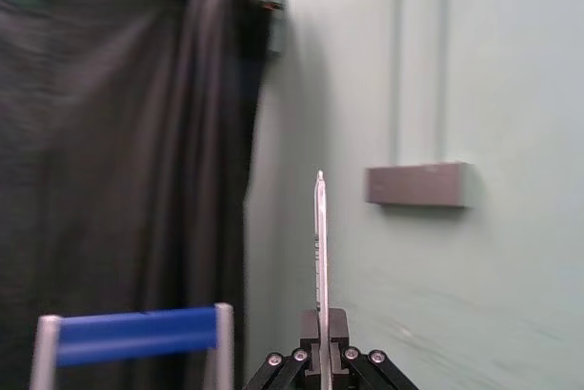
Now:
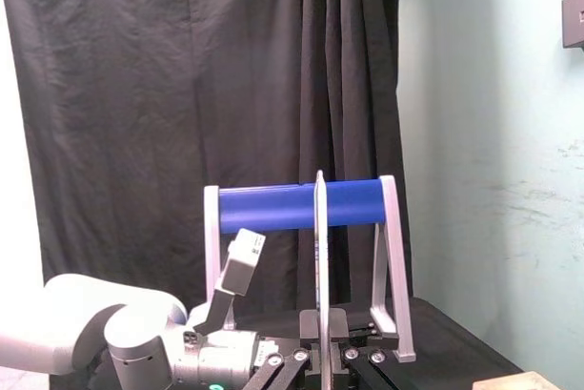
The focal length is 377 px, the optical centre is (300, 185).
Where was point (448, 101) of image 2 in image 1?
[290, 209]
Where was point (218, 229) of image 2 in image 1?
[54, 365]
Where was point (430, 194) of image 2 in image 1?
[270, 284]
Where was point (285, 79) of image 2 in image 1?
[145, 169]
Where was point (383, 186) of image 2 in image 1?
[216, 315]
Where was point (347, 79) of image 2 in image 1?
[203, 190]
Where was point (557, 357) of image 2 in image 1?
out of view
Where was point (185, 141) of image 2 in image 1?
[21, 216]
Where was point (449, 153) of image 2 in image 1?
[287, 253]
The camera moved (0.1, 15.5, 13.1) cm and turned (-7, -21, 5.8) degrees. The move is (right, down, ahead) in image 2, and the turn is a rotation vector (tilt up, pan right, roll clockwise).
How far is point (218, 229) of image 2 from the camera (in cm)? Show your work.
In image 1: (54, 365)
Lens distortion: small
With the camera's turn undone = (54, 365) rotated by (7, 21, -5.8) degrees = (238, 305)
Shift in y = 305 - 229 = 76 px
Pixels from centre = 305 - 185 = 120 px
Depth = (focal length * move down - pixels from centre * move ahead) / shift = (377 * 15.5 - 120 * 13.1) / 76 = (5843.5 - 1572) / 76 = 4271.5 / 76 = 56.2 cm
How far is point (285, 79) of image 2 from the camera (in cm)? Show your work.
In image 1: (145, 169)
Lens distortion: small
With the camera's turn undone = (145, 169) rotated by (7, 21, -5.8) degrees = (287, 133)
Shift in y = 133 - 79 = 54 px
Pixels from centre = 133 - 185 = -52 px
Depth = (focal length * move down - pixels from centre * move ahead) / shift = (377 * 15.5 - (-52) * 13.1) / 54 = (5843.5 - (-681.2)) / 54 = 6524.7 / 54 = 120.8 cm
